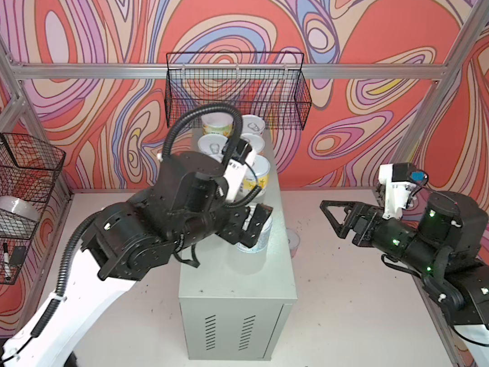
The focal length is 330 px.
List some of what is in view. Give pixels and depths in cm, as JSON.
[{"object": "can right row back", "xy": [294, 239], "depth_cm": 102.4}]
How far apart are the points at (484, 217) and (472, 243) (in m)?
0.038
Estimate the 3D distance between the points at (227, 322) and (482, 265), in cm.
42.5
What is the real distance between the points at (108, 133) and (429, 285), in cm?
97.5
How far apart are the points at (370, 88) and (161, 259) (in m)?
0.916
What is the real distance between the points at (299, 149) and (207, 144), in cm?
52.3
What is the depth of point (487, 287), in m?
0.416
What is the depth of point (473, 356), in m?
0.430
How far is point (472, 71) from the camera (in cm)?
86.6
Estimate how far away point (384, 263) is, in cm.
54.0
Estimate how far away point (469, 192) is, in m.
0.863
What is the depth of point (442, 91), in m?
0.956
